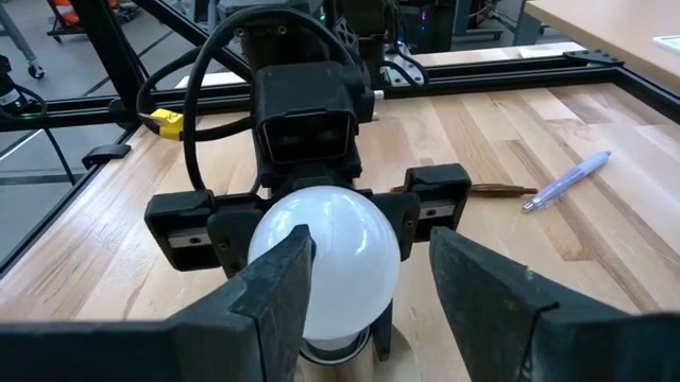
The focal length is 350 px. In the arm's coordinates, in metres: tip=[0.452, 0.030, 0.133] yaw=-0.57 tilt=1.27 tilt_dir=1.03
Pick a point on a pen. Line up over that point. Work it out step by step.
Pen: pixel (570, 181)
Spot straight below the gripper: (378, 288)
Error right in the image: about 0.201 m
Error up in the image: about 0.199 m
Image right, in the arm's axes = (cos(yaw), sin(yaw)) = (cos(-0.57), sin(-0.57)) = (0.842, -0.540)
Image up, in the arm's axes = (-sin(yaw), cos(yaw)) = (0.540, 0.842)
Move = error right * image right + error up * image up = 0.201 * (0.842, -0.540) + 0.199 * (0.540, 0.842) = (0.277, 0.059) m
Target = tip + move = (0.452, 0.030) + (0.277, 0.059) = (0.729, 0.089) m
Distance to move = sqrt(0.277^2 + 0.059^2) = 0.283 m
Lined up to begin with (within 0.02 m)? 0.283 >= 0.02, so no
